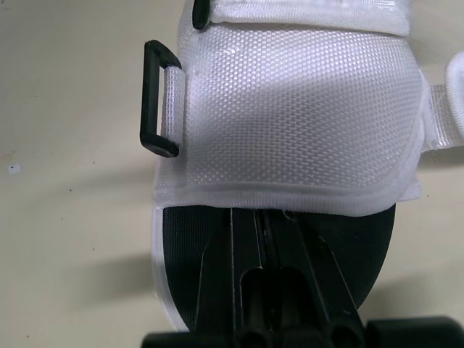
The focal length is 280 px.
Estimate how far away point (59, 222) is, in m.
0.114
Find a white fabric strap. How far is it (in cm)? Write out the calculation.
Position in the image: (175, 76)
Opposite edges: (171, 141), (175, 66)
Size in pixels = √((175 - 171)² + (141 - 66)²) = 75 px
Physical size ≈ 2.1 cm
Depth = focal length × physical size / size in pixels = 280 × 2.1 / 75 = 7.8 cm
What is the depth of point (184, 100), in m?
0.082
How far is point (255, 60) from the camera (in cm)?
7.8
